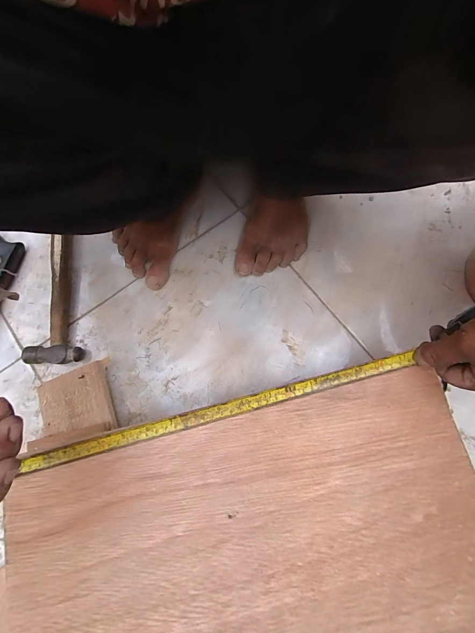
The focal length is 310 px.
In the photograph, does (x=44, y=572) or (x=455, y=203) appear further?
(x=455, y=203)

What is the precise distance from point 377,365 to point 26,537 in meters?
0.39

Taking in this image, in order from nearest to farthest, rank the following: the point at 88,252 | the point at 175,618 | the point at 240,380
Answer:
the point at 175,618 → the point at 240,380 → the point at 88,252

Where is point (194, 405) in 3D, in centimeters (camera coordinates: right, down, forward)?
(-6.1, 12.5, 43.6)

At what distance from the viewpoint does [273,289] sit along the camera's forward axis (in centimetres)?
48.1

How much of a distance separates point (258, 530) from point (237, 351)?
222mm

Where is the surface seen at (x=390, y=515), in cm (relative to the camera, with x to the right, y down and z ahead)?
(14.8, 19.3, 30.0)

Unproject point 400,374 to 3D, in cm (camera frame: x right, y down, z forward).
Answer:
(17.8, 6.4, 33.8)

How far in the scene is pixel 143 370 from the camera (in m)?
0.45

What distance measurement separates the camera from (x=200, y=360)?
45.3 cm

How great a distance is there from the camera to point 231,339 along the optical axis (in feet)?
1.51

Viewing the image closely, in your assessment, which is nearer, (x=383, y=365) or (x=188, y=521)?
(x=188, y=521)

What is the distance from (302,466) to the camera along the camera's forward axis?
312 millimetres

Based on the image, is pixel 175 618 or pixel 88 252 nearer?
pixel 175 618

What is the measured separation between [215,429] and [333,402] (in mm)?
129

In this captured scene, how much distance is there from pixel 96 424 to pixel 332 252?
0.43 metres

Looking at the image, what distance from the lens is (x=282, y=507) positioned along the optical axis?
30.2 cm

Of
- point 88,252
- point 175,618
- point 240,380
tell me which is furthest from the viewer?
point 88,252

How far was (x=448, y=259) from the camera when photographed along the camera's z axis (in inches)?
19.13

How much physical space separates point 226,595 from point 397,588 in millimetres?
157

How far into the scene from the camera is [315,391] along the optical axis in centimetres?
33.1

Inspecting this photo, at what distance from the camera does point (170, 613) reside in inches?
11.01

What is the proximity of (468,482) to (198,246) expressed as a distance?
1.473 ft
